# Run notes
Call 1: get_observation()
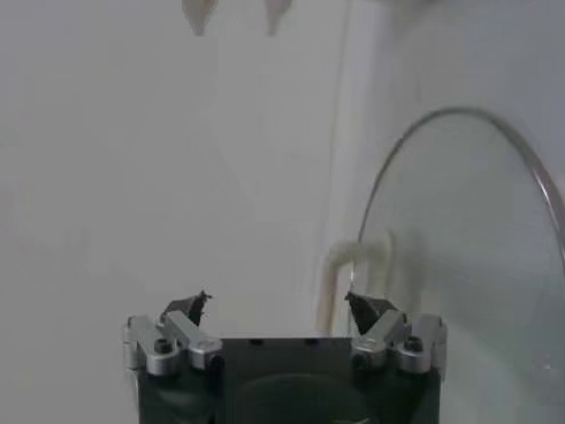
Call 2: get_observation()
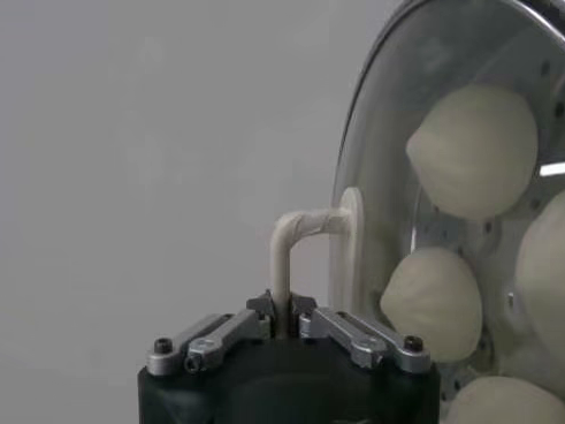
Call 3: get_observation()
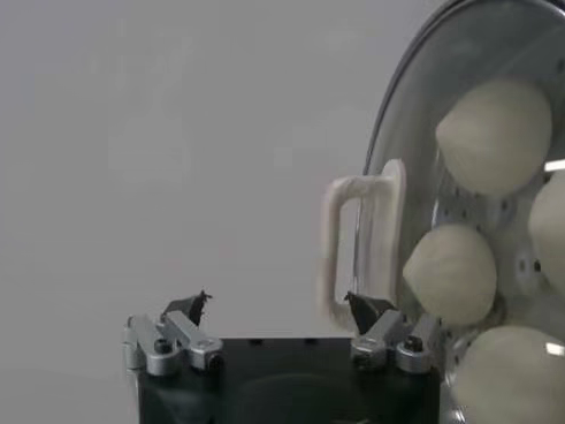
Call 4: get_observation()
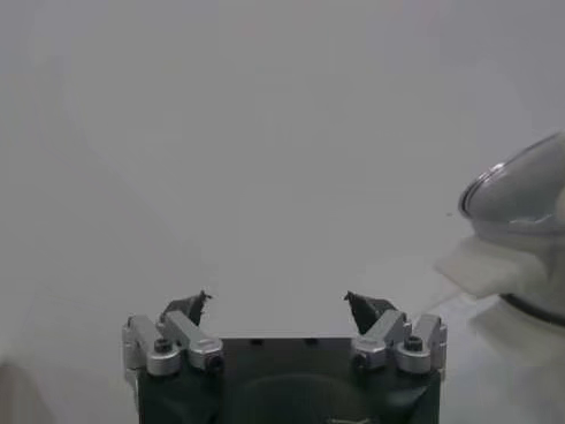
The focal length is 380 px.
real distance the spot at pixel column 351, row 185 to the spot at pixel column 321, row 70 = 18.3 cm.
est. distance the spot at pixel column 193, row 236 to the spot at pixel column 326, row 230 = 20.6 cm.
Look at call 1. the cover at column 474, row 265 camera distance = 22.3 cm.
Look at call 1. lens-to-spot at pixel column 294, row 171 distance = 60.6 cm.
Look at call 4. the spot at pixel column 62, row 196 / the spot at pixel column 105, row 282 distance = 14.2 cm.
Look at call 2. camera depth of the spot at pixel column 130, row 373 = 49.8 cm.
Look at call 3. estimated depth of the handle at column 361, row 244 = 34.0 cm.
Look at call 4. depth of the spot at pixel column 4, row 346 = 54.2 cm.
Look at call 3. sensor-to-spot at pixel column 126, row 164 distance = 57.0 cm.
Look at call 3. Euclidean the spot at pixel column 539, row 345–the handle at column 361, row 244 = 15.0 cm.
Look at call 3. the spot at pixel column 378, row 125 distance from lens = 30.7 cm.
